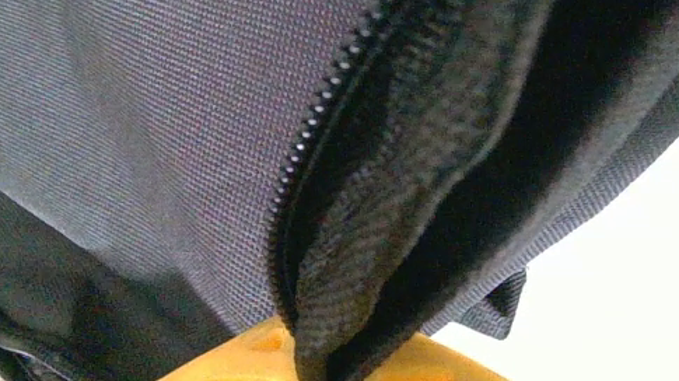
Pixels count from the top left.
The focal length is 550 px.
Is my end effector aligned on the backpack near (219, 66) inside 20 millimeters?
=> no
How far forward must the end effector still travel before its fingertips come level with the backpack (millimetres)? Number only.
=> 59
